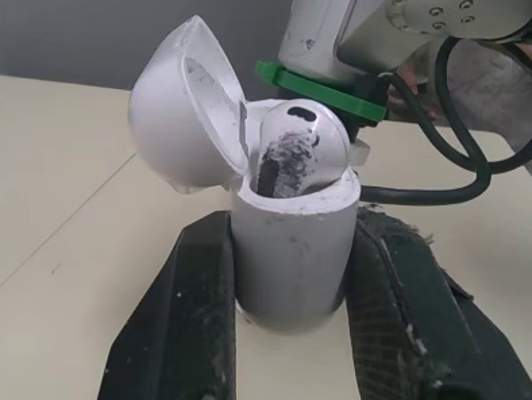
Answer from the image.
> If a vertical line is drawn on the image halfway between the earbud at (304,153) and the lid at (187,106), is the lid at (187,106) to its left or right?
Left
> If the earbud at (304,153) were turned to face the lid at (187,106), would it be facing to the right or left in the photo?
Left
